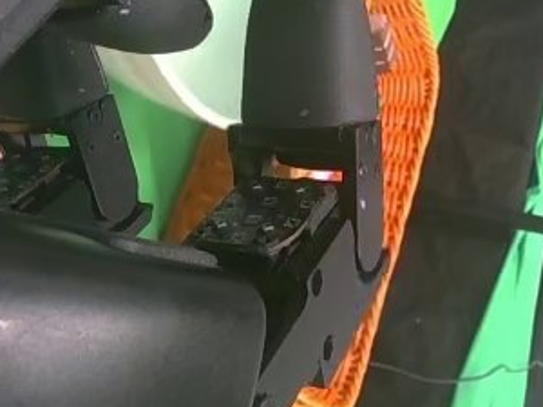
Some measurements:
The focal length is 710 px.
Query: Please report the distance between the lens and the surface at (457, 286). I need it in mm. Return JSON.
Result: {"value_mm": 978}
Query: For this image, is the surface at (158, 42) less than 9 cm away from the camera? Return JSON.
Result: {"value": false}
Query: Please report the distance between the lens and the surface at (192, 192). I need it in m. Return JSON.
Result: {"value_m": 0.398}
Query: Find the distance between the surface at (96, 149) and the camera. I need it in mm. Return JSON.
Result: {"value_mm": 175}
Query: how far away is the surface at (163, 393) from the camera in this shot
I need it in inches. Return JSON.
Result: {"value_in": 3.6}
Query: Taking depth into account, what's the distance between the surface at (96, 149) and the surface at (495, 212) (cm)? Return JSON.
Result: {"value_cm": 86.5}
